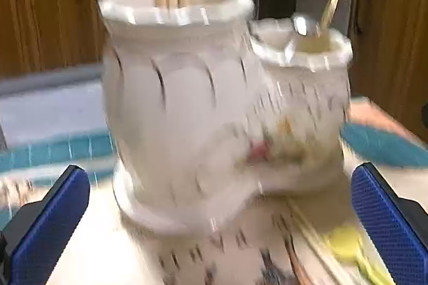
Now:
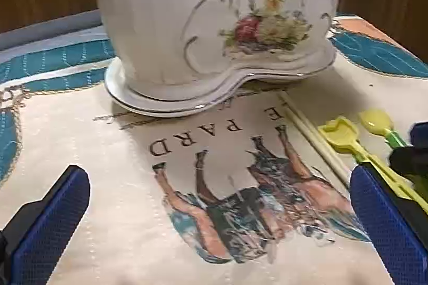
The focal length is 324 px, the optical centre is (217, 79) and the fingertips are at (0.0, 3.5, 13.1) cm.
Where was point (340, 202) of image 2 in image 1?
out of view
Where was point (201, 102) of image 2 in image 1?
[211, 222]
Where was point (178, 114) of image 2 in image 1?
[189, 235]
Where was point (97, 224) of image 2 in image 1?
out of view
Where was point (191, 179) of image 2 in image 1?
out of view
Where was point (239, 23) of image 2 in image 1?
[250, 147]
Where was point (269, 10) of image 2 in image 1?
[281, 130]
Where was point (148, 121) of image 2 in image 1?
[159, 237]
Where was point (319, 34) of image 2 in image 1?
[329, 144]
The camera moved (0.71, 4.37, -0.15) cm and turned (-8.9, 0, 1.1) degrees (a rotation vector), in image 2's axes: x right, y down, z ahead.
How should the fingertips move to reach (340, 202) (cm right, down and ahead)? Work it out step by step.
In image 1: out of view, so can't triangulate
Estimated depth ≈ 16.1 cm
Right of the camera ≈ 6.8 cm
Down from the camera ≈ 6.8 cm
From the fingertips = (right, down, depth) - fingertips = (6.8, 6.8, 16.1) - (0.0, 3.5, 13.1) = (6.8, 3.3, 3.0) cm
Between the fingers? no
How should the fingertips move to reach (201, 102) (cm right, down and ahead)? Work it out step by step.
In image 1: (211, 222)
Lens distortion: too large to triangulate
Estimated depth ≈ 20.5 cm
Right of the camera = (x - centre x) × depth / focal length = (201 - 217) × 20.5 / 324 = -1.0 cm
Down from the camera = (y - centre y) × depth / focal length = (102 - 79) × 20.5 / 324 = 1.5 cm
From the fingertips = (right, down, depth) - fingertips = (-1.0, 1.5, 20.5) - (0.0, 3.5, 13.1) = (-1.0, -2.0, 7.4) cm
Between the fingers? no
